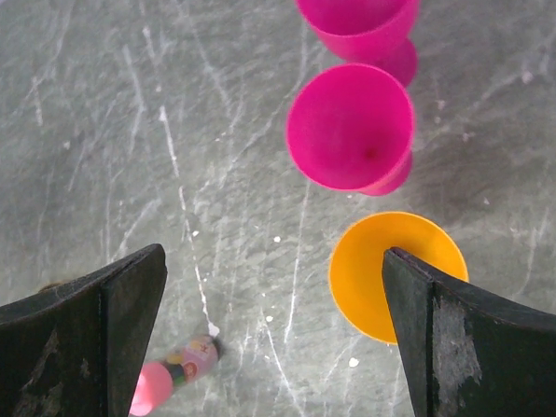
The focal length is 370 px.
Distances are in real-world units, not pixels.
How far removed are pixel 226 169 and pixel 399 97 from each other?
0.852ft

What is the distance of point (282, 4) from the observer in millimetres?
428

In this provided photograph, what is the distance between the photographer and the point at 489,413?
2.99 inches

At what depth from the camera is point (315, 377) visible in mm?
413

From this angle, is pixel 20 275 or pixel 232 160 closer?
pixel 232 160

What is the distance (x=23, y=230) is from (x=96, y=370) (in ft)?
2.006

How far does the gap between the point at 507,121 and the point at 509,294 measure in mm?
166

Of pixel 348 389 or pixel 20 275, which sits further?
pixel 20 275

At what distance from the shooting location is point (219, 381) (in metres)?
0.459

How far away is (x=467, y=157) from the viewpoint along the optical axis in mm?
356

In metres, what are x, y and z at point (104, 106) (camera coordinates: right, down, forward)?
(-0.248, -0.145, 0.527)

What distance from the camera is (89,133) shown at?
1.764 feet

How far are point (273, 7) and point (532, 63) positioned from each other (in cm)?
28.1

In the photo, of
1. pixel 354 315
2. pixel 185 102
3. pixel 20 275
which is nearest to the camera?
pixel 354 315

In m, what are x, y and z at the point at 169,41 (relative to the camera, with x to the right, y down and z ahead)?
(-0.144, -0.221, 0.486)

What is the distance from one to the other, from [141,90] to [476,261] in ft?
1.516

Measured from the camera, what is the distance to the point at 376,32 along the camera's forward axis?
0.230 metres

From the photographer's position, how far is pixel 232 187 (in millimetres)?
451

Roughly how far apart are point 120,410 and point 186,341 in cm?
39.2

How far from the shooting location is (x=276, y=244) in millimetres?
430

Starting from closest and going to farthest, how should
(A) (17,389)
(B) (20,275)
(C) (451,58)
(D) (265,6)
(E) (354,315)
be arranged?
(A) (17,389)
(E) (354,315)
(C) (451,58)
(D) (265,6)
(B) (20,275)

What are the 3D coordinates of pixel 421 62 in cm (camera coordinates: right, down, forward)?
(14.8, -15.0, 37.2)

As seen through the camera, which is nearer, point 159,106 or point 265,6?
point 265,6
